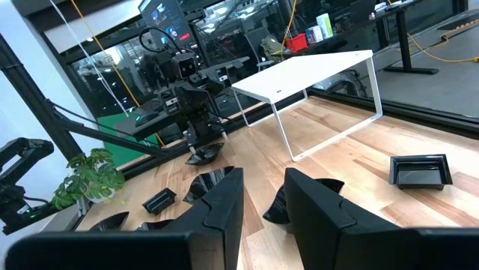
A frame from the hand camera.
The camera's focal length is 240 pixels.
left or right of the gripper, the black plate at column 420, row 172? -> right
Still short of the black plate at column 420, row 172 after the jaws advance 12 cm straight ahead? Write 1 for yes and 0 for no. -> 1
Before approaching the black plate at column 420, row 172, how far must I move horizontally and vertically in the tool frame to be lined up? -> 21.6 cm right / 9.8 cm down
